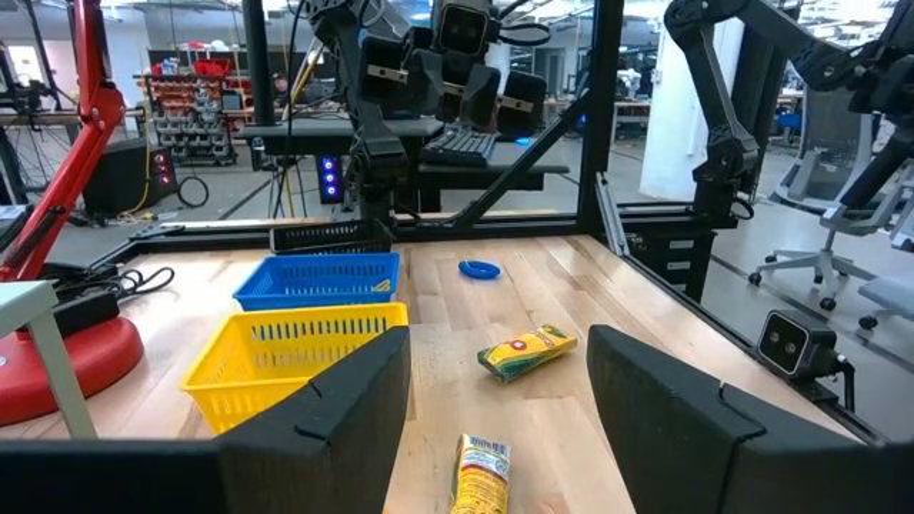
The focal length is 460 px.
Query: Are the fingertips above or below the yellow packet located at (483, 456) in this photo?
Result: Above
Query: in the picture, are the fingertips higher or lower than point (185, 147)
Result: Lower
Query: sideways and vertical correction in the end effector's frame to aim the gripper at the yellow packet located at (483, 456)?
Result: 0.3cm to the right, 15.6cm down
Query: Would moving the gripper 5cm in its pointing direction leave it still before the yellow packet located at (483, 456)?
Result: Yes
